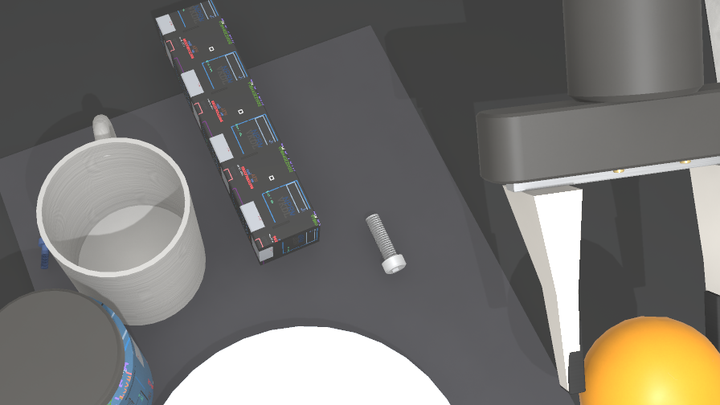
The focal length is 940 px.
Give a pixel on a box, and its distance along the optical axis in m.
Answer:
(239, 132), 0.648 m

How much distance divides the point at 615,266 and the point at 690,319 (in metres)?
0.06

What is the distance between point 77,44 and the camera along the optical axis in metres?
0.71

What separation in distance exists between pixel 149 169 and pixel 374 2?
24.6 cm

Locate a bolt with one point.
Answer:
(385, 246)

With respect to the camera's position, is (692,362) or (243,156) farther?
(243,156)

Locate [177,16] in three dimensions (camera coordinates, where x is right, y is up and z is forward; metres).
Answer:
(-0.132, 0.135, 0.681)

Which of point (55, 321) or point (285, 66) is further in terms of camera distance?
point (285, 66)

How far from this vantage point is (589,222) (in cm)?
68.0

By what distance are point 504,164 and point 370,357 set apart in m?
0.23

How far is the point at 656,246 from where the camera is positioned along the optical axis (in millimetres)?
677

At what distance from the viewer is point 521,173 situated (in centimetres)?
41.6

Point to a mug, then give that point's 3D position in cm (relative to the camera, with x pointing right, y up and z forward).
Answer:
[123, 227], at (-16.3, -1.7, 65.0)

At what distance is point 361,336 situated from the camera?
0.61 m

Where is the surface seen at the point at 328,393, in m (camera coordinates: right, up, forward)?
(-0.021, -0.124, 0.613)

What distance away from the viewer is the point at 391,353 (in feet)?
1.99

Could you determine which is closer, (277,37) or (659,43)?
(659,43)

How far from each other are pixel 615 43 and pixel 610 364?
0.489 ft

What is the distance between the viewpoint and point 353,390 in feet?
2.01

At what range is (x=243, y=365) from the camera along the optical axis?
605mm
